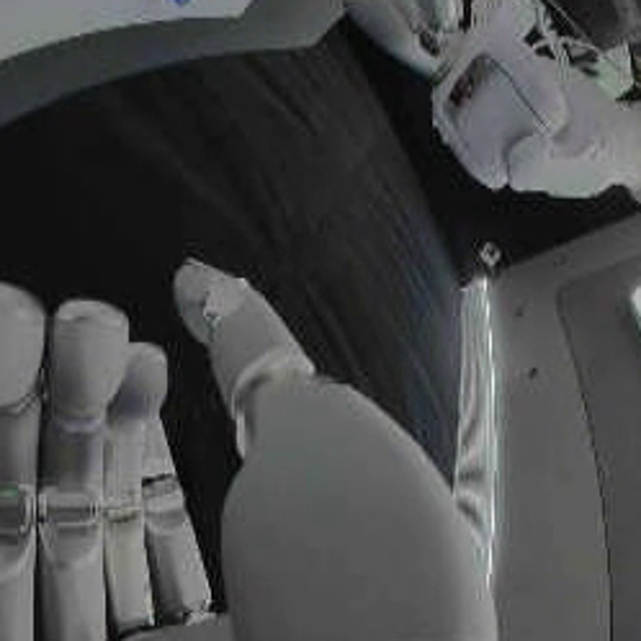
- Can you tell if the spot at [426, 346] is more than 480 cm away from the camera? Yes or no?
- no
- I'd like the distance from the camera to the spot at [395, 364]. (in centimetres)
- That's 157.3 cm.
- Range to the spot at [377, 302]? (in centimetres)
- Depth: 153.5 cm.
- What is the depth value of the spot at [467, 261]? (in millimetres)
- About 3207 mm.
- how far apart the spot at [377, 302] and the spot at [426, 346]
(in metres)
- ~0.612 m
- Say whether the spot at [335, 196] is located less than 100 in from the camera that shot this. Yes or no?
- yes
